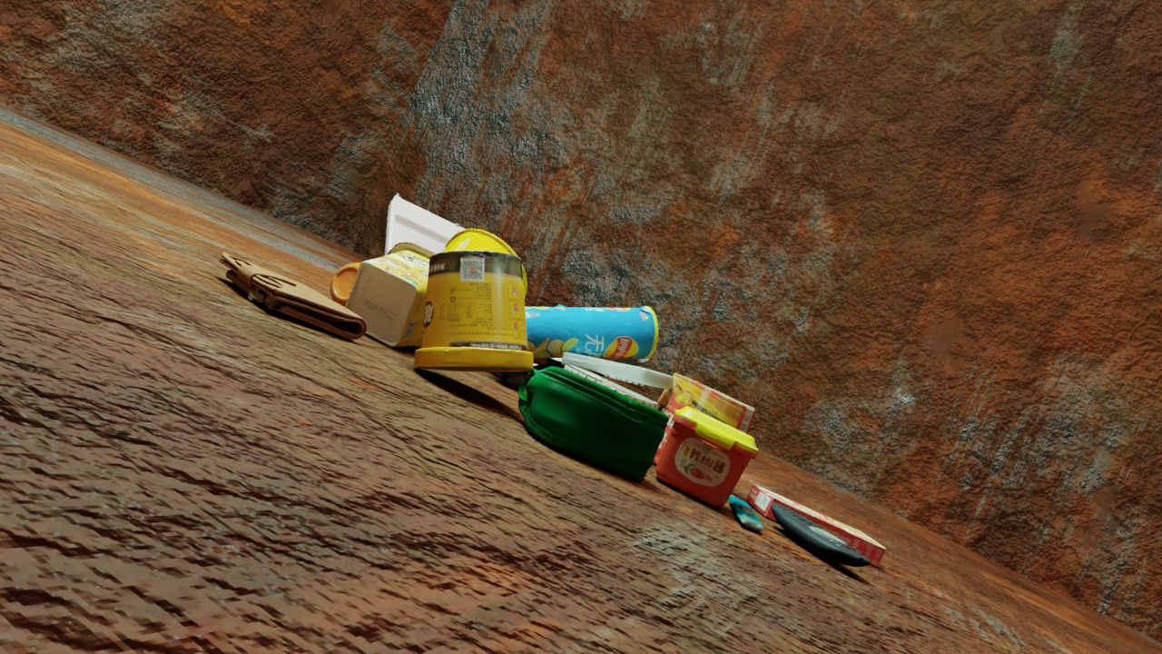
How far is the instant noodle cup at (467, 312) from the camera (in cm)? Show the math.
Endpoints: (474, 251), (474, 371)
Real size: about 12.1 cm
Size in pixels = 371 - 251 = 120 px
Focal length: about 830 px
Depth = focal length * real size / size in pixels = 830 * 12.1 / 120 = 83.7 cm
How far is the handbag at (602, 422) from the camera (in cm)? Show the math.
Endpoints: (518, 388), (656, 450)
Real size: about 14.3 cm
Size in pixels = sqrt((656 - 518)^2 + (450 - 388)^2) = 151 px
Depth = focal length * real size / size in pixels = 830 * 14.3 / 151 = 78.6 cm
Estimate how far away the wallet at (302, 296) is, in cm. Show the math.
Endpoints: (226, 272), (366, 329)
Real size: about 14.8 cm
Size in pixels = sqrt((366 - 226)^2 + (329 - 272)^2) = 151 px
Depth = focal length * real size / size in pixels = 830 * 14.8 / 151 = 81.4 cm
